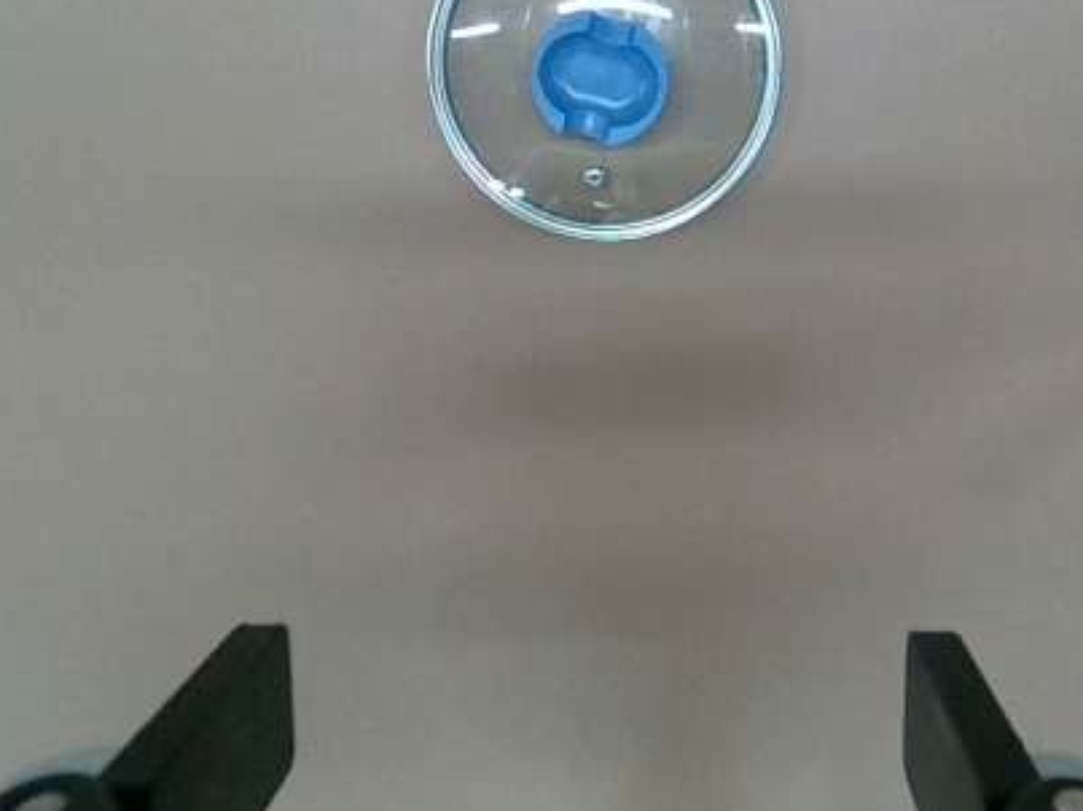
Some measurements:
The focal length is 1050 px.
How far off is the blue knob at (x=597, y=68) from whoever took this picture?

I'd estimate 18.5 inches.

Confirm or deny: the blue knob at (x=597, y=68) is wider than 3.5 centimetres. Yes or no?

yes

